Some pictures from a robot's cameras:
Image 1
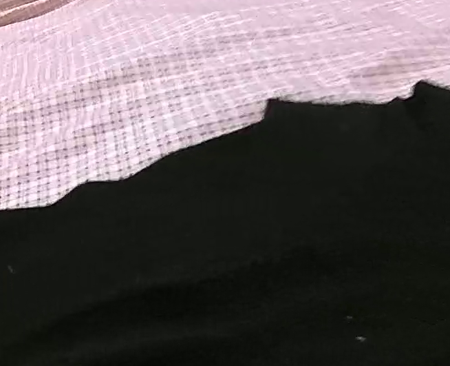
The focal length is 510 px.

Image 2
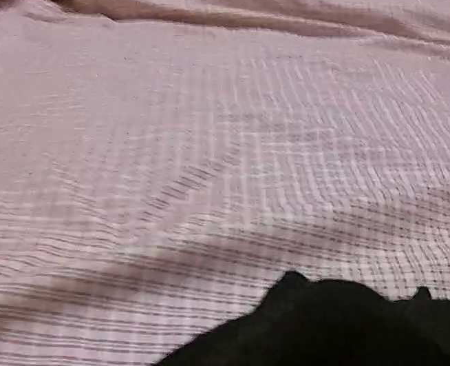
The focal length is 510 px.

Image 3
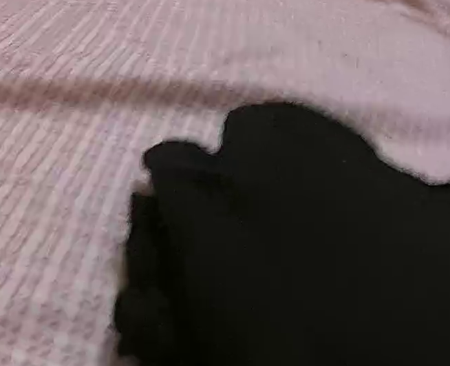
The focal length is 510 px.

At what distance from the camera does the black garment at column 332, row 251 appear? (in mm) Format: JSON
{"estimate_mm": 192}

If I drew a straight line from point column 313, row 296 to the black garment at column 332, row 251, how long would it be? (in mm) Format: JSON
{"estimate_mm": 24}

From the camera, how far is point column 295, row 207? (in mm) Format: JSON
{"estimate_mm": 205}

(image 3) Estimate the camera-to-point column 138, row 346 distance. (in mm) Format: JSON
{"estimate_mm": 174}

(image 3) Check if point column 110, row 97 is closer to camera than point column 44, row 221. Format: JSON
{"estimate": false}

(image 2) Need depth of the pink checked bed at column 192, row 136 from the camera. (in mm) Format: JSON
{"estimate_mm": 426}

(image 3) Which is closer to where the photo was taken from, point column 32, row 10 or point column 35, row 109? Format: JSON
{"estimate": "point column 35, row 109"}

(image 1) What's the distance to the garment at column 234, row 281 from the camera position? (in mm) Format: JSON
{"estimate_mm": 198}

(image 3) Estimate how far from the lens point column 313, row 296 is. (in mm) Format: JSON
{"estimate_mm": 174}

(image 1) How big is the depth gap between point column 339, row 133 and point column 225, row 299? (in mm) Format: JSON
{"estimate_mm": 77}

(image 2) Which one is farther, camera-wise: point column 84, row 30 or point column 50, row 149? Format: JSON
{"estimate": "point column 84, row 30"}

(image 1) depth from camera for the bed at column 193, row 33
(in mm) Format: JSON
{"estimate_mm": 446}

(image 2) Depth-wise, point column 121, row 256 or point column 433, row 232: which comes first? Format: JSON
{"estimate": "point column 121, row 256"}

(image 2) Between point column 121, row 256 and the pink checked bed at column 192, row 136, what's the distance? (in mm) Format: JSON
{"estimate_mm": 173}

